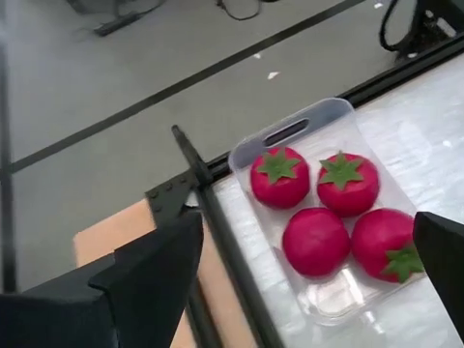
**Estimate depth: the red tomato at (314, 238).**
Around 28.6 cm

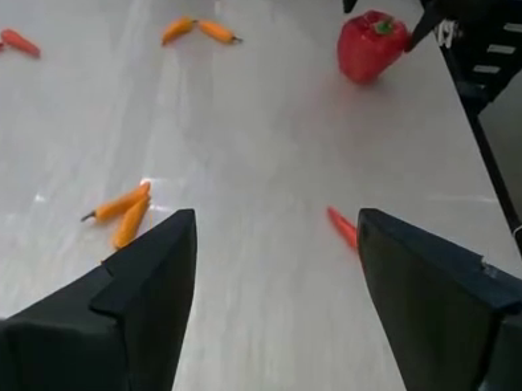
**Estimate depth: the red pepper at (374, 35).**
Around 46.1 cm

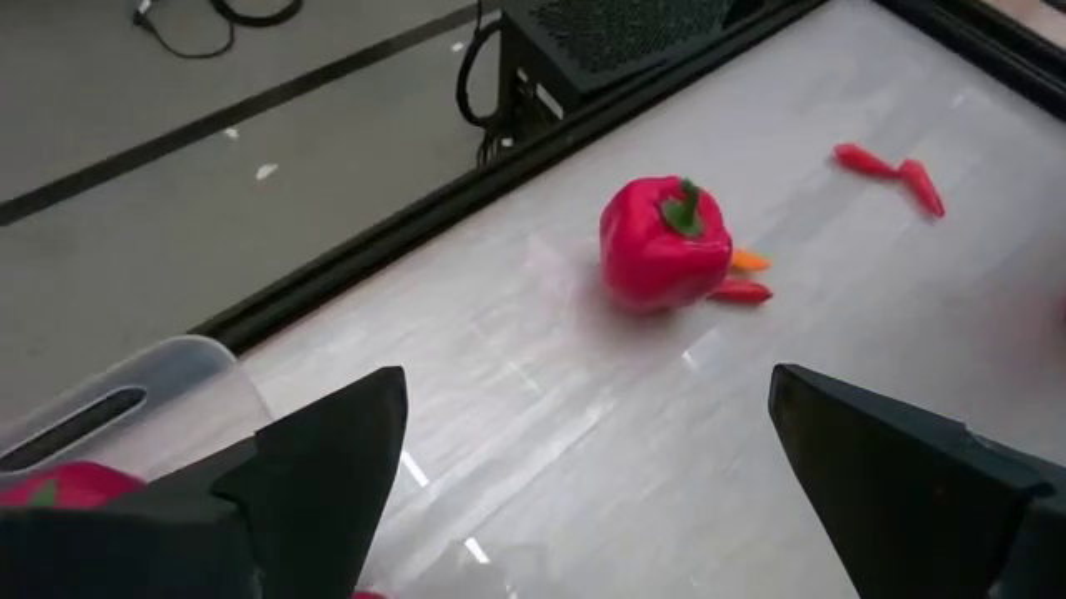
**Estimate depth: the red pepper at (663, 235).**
Around 29.2 cm

